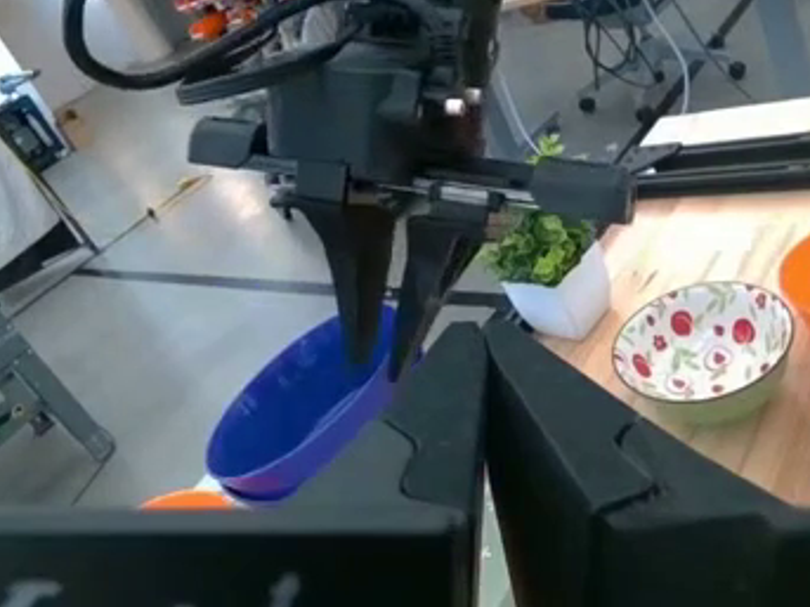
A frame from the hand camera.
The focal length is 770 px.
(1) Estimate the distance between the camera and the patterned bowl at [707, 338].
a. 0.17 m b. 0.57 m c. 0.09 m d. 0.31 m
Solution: b.
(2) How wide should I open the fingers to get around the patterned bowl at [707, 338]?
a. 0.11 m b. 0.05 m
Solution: a.
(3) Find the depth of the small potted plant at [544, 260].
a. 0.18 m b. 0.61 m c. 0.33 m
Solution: b.
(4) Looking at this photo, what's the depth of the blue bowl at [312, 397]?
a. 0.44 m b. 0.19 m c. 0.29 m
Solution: a.
